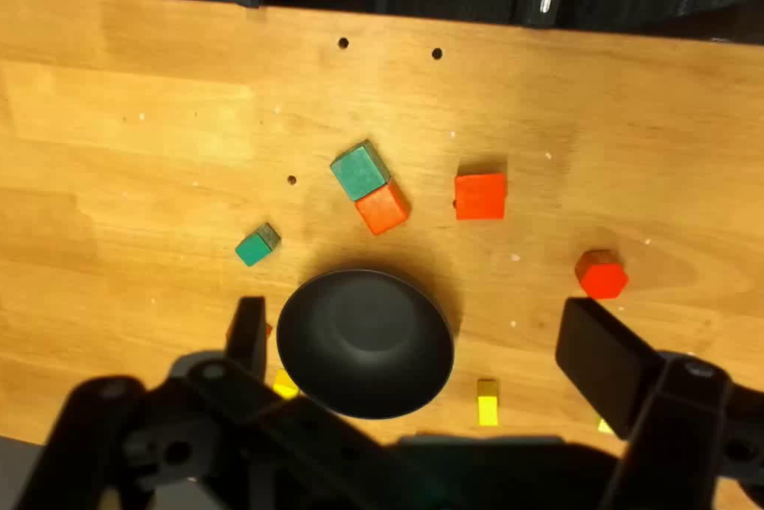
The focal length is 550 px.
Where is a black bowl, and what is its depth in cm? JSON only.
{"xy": [372, 317], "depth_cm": 58.0}
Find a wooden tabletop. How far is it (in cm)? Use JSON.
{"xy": [65, 286], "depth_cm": 66.5}
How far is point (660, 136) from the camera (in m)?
0.447
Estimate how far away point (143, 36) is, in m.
0.511
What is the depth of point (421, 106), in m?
0.481
